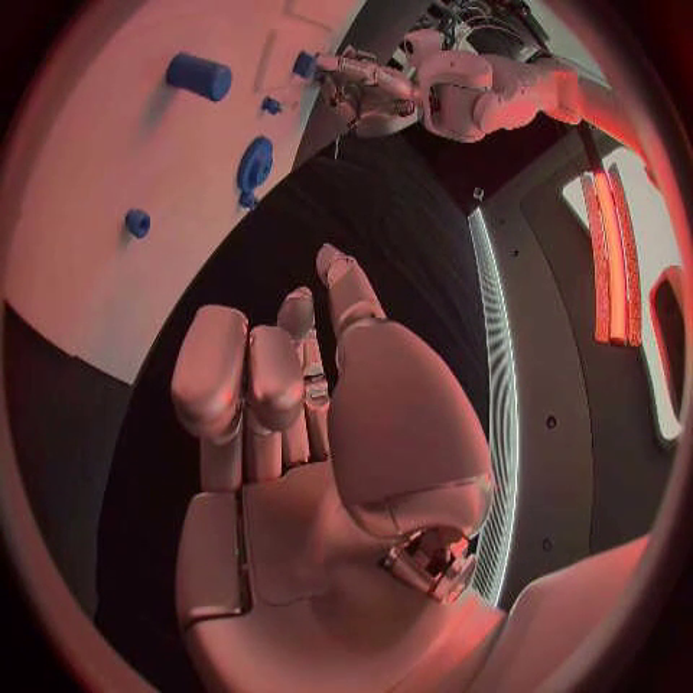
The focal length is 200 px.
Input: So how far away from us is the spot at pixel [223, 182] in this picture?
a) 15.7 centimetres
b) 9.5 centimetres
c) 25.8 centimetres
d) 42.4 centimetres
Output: a
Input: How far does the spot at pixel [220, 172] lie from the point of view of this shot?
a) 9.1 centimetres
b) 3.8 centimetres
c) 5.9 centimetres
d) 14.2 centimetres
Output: d
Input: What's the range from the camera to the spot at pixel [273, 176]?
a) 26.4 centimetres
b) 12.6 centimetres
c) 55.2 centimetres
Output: a
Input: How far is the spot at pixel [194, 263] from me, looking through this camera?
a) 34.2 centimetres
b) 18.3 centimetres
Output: b
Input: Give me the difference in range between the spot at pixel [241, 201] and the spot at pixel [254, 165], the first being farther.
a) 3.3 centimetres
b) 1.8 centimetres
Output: a
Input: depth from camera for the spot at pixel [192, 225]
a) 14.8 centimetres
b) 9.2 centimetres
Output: a
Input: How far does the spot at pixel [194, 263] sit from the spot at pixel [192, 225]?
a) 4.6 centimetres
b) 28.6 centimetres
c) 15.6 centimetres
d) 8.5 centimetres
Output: a
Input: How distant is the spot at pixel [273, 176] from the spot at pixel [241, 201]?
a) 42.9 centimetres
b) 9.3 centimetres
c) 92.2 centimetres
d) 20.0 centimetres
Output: b
